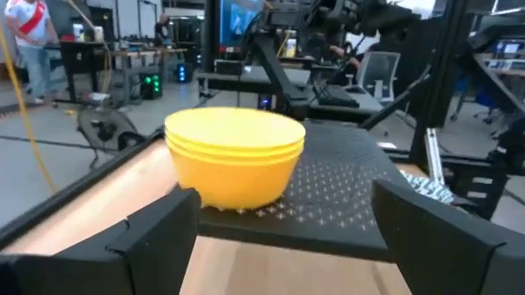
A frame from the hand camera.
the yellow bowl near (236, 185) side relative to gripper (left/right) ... left
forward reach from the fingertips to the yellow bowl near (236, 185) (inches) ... 3.7
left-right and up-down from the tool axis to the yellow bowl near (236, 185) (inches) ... left: 1.0 / down: 1.9
